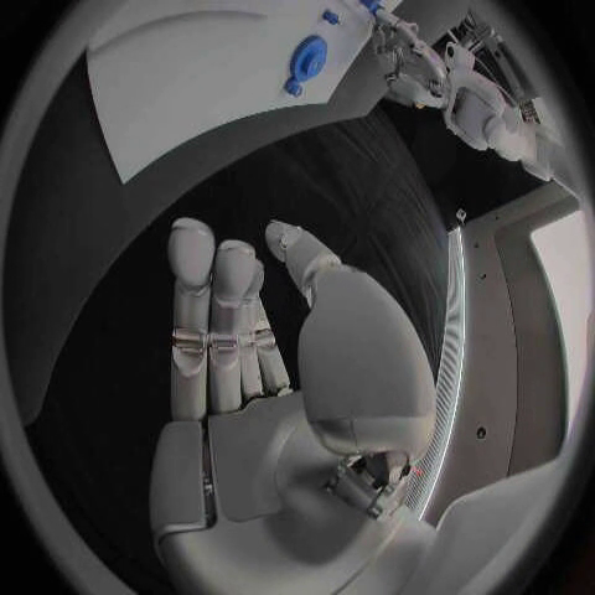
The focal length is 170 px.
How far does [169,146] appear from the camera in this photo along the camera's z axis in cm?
12.4

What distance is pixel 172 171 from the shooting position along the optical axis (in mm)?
156

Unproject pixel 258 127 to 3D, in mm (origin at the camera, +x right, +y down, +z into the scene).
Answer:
(-56, -223, 216)

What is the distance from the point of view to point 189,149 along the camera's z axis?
0.15 metres

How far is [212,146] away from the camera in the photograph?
0.18 meters

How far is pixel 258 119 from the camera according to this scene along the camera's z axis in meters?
0.20

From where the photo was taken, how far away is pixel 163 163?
0.13 metres

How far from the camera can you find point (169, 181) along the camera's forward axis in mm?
162

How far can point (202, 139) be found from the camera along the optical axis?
0.16 m

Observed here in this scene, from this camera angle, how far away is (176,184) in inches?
6.98
